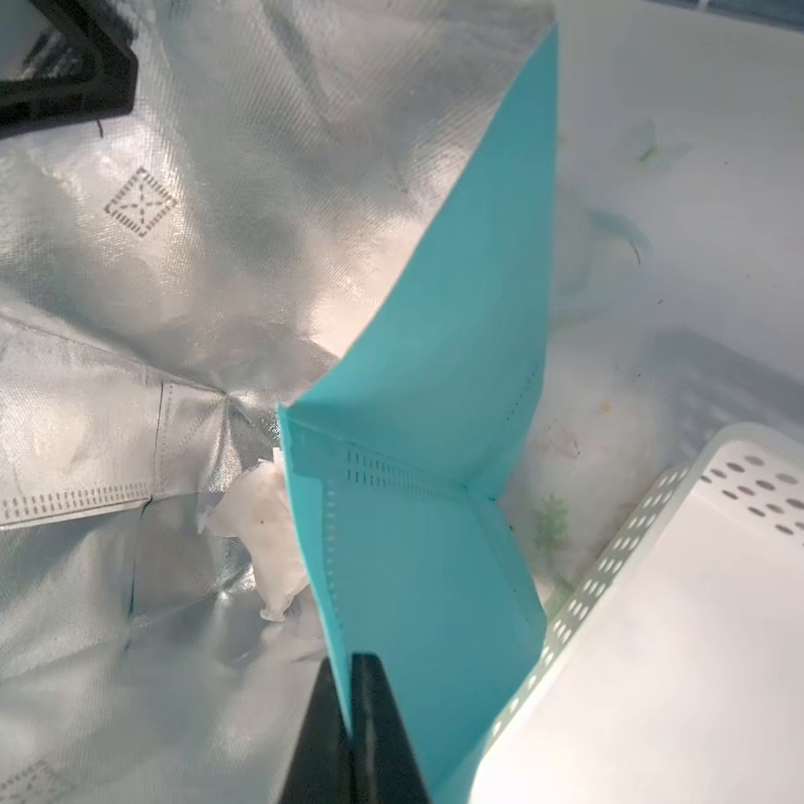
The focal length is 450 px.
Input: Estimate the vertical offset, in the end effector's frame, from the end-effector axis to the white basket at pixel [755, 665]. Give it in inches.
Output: Down: 5.9 inches
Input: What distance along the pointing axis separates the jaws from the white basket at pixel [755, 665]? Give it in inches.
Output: 4.5 inches
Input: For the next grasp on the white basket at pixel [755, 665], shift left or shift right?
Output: Right
